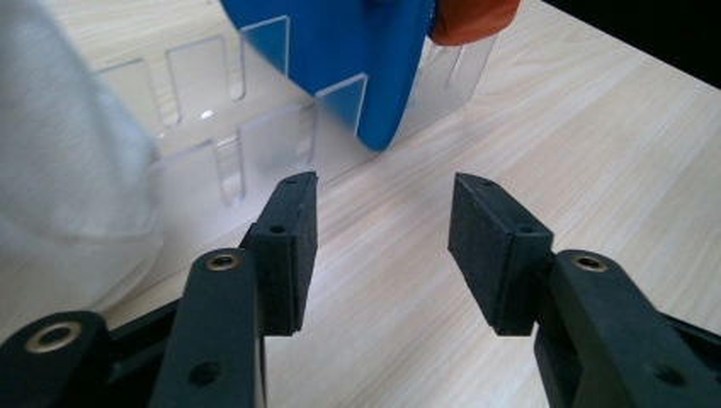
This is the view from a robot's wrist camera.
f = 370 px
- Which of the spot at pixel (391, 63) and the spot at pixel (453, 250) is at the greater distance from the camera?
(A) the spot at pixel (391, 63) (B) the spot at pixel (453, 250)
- (A) the spot at pixel (391, 63)
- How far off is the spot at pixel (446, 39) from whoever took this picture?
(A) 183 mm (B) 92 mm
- (A) 183 mm
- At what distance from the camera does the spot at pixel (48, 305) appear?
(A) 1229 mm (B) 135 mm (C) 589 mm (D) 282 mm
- (B) 135 mm
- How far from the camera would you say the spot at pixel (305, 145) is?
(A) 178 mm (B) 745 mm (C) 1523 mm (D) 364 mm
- (A) 178 mm
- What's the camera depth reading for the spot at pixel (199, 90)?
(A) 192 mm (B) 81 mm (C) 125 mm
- (A) 192 mm
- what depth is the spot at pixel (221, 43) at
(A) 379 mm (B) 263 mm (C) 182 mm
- (C) 182 mm
